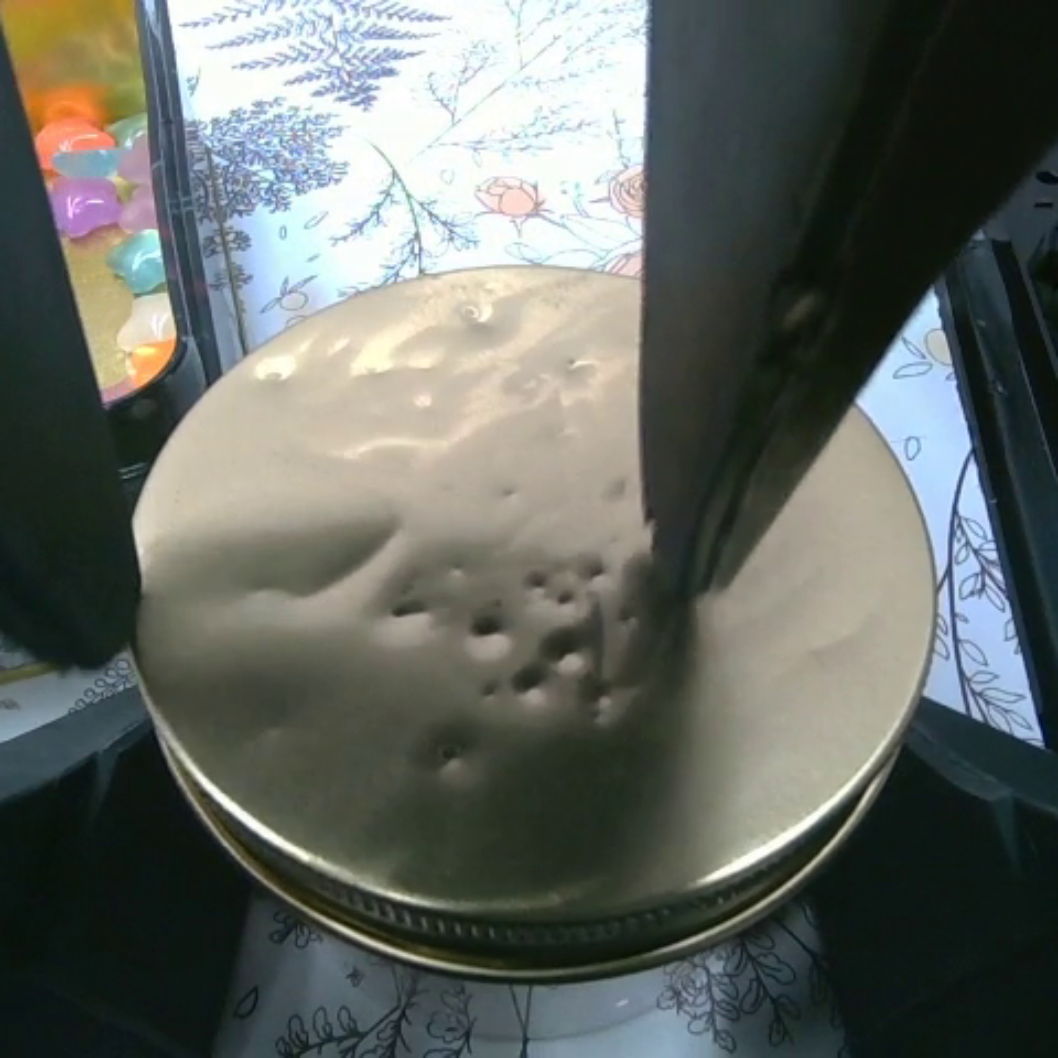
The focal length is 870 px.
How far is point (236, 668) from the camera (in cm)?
7.8
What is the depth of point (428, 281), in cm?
11.0
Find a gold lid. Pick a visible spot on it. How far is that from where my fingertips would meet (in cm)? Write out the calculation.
Where the fingertips would meet: pixel (530, 642), depth ≈ 14.9 cm
Gold lid: pixel (391, 527), depth ≈ 8.7 cm
Ahead = object depth - fingertip depth = 8.7 - 14.9 = -6.2 cm
Right of the fingertips ≈ -1.3 cm
Down from the fingertips ≈ -1.9 cm
Distance = √(ahead² + right² + down²) = √((-6.2)² + (-1.3)² + (-1.9)²) = 6.6 cm
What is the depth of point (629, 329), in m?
0.10
